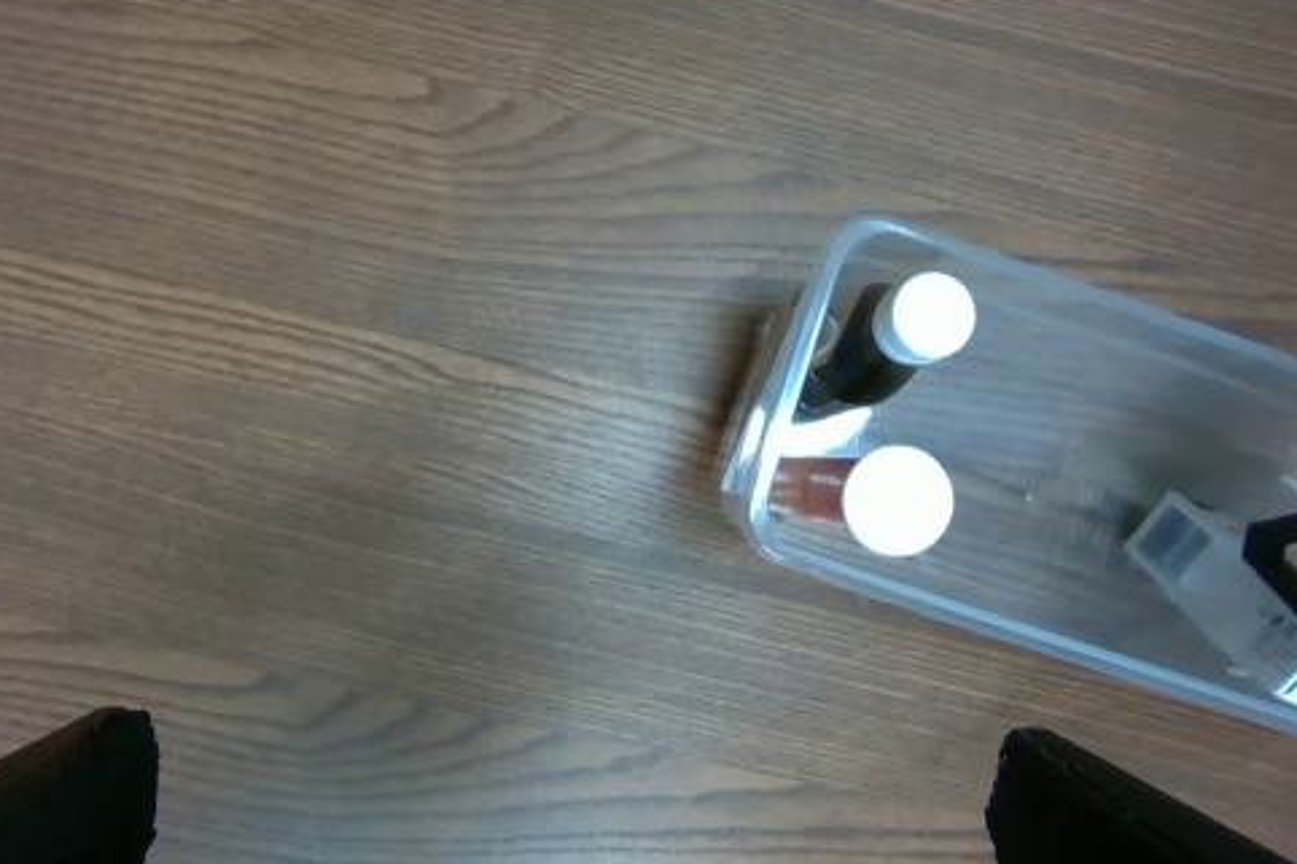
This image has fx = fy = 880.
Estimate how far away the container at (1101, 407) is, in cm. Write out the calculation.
Physical size ≈ 17.7 cm
Edge pixels: (1059, 655), (1171, 312)
Size in pixels = √((1171 - 1059)² + (655 - 312)²) = 361 px
Depth = focal length · physical size / size in pixels = 880 · 17.7 / 361 = 43.1 cm
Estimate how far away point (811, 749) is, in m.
0.408
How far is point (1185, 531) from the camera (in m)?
0.386
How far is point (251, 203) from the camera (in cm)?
40.1
